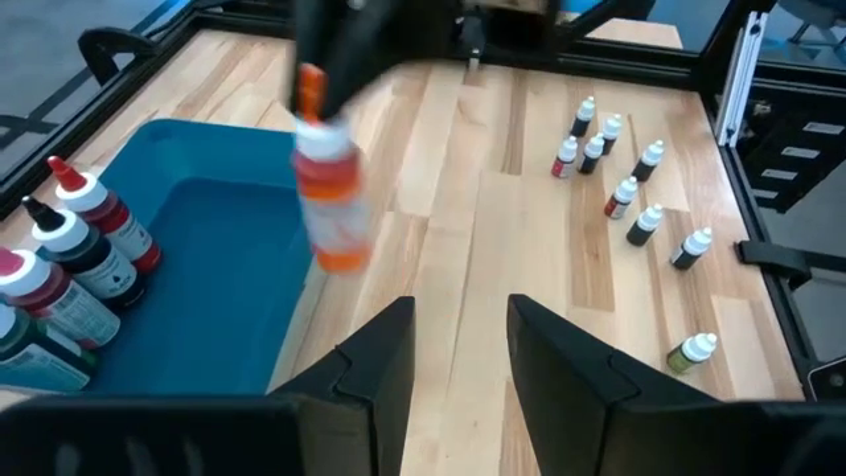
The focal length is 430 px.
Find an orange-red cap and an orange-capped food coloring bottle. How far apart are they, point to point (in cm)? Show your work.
Orange-red cap: at (312, 77), depth ≈ 19.1 cm
Orange-capped food coloring bottle: at (327, 160), depth ≈ 20.4 cm
Gap in the image plane ≈ 3.5 cm
Depth gap = 20.4 − 19.1 = 1.3 cm
Distance = √(gap in the image plane² + depth gap²) = √(3.5² + 1.3²) = 3.7 cm
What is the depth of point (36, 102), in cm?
187.4
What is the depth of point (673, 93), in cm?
57.5
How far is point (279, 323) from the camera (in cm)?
32.0
